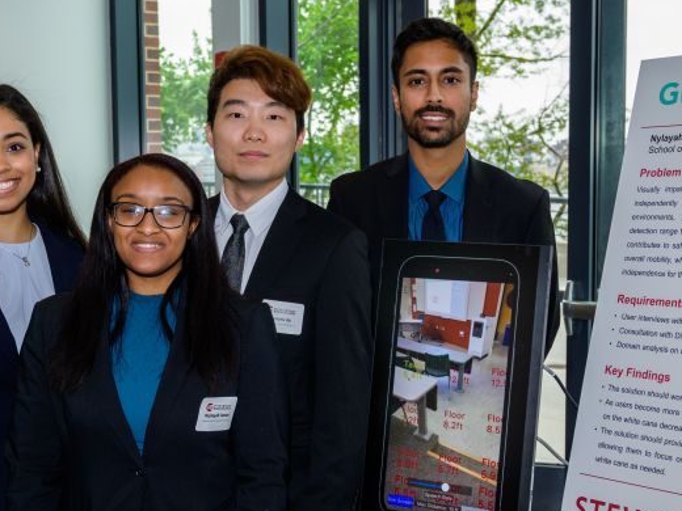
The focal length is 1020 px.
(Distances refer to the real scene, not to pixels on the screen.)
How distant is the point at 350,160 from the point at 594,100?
150 centimetres

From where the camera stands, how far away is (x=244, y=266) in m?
2.03

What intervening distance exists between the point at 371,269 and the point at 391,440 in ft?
1.93

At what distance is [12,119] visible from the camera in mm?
1986

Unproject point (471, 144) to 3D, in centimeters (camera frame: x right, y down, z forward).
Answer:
(55, -46, 435)

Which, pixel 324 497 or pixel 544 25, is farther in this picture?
pixel 544 25

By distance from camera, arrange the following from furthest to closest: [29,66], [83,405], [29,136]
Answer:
[29,66]
[29,136]
[83,405]

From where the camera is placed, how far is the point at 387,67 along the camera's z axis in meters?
4.05

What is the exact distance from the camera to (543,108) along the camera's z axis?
13.4 ft

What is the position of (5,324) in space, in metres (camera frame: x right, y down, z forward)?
(-0.63, 0.13, 1.89)

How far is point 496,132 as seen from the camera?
4300mm

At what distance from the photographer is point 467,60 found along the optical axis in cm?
232

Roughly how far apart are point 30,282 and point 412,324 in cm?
82

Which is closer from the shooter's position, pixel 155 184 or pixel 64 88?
pixel 155 184

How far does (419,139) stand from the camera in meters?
2.32

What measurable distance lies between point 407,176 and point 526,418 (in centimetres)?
94

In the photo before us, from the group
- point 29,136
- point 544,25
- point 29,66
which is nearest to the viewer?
point 29,136

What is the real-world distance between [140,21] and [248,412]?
186 inches

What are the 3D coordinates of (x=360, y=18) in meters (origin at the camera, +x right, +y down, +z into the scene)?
(0.07, -0.93, 4.05)

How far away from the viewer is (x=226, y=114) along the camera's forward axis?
6.78ft

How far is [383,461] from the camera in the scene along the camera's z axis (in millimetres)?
1675

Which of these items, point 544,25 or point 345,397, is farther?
point 544,25

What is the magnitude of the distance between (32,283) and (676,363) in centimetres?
123
